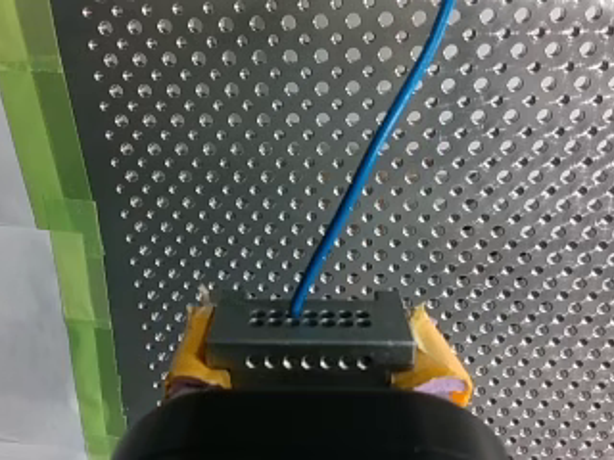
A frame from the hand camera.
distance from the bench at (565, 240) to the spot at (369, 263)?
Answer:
5.3 inches
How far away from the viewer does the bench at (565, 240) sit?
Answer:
15.9 inches
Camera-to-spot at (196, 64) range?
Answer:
15.0 inches
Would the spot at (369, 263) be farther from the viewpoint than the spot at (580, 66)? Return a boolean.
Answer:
true
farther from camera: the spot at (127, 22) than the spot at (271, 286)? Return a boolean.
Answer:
false
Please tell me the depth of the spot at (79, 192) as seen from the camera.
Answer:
16.9 inches
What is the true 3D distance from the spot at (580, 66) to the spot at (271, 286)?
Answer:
10.1 inches
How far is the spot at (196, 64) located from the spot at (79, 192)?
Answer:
5.3 inches
